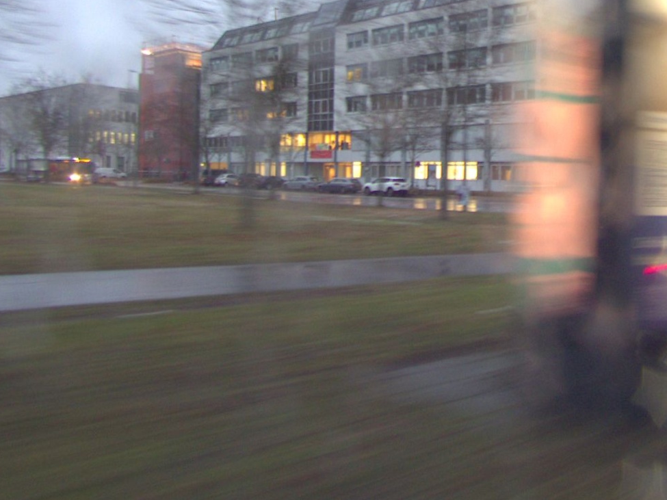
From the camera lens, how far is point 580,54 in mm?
3888

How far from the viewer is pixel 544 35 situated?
414 cm

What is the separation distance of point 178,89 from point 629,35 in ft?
141

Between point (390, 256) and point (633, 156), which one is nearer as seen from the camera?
point (633, 156)

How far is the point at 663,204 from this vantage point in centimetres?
371

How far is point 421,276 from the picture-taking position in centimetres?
872

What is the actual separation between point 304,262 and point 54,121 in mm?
53394

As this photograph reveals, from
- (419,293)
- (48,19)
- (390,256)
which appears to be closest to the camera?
(419,293)

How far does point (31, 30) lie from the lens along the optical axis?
13.4 meters

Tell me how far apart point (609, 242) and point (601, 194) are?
290mm

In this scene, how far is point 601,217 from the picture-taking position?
3.89m

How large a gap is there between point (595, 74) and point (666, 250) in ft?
3.54

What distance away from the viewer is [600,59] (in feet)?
12.5

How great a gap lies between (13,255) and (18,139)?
64358 mm

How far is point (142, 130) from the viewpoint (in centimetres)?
5209

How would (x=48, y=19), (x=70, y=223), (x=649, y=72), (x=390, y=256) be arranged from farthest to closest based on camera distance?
(x=70, y=223), (x=48, y=19), (x=390, y=256), (x=649, y=72)

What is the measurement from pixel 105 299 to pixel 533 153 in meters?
4.93

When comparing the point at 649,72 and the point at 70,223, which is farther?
the point at 70,223

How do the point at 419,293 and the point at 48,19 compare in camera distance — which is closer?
the point at 419,293

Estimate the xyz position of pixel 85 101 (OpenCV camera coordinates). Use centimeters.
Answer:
(-2065, -1211, 5905)

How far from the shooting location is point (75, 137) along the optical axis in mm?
56521

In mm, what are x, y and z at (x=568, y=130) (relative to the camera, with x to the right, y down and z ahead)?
(1456, -707, 4026)

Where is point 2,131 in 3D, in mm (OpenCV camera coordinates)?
(-31473, -11073, 68537)
